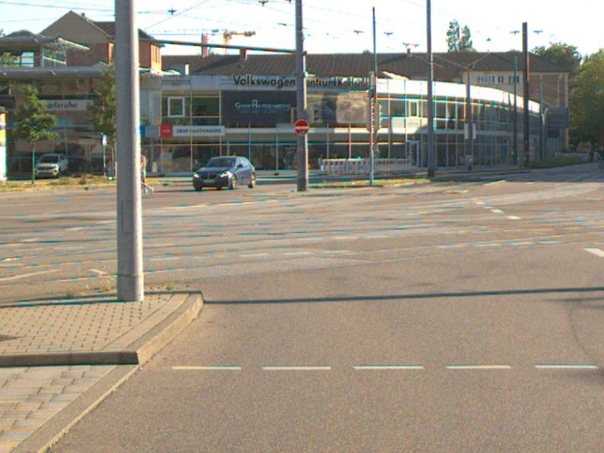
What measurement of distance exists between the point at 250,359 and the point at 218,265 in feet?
27.8

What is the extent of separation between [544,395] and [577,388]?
0.44 m

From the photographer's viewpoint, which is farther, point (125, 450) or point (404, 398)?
point (404, 398)

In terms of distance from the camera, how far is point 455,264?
1935cm

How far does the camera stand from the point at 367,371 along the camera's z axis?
1016 cm

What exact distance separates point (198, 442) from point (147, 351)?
2.83m

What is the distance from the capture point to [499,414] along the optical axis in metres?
8.46

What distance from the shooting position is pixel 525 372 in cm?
1024

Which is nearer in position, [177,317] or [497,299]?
[177,317]

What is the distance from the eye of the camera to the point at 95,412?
27.9ft

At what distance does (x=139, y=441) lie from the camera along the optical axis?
767cm

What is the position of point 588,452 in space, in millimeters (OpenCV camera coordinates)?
(1529, 1149, 7340)

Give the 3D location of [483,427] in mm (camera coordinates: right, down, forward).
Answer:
(1054, 1115, 8013)

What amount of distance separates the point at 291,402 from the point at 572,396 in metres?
1.89

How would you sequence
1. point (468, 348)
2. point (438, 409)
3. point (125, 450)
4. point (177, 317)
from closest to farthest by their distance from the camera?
1. point (125, 450)
2. point (438, 409)
3. point (468, 348)
4. point (177, 317)

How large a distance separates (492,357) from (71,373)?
3334mm

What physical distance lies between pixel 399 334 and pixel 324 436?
448 cm

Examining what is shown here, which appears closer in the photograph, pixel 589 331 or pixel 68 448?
pixel 68 448

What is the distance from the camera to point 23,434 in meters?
7.71

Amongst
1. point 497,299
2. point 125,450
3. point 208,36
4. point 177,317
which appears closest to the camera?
point 125,450

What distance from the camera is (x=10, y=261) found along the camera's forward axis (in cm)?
2072

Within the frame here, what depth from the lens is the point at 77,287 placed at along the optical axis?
16.5 meters

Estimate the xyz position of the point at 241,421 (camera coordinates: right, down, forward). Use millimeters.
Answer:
(-357, 1090, 8207)
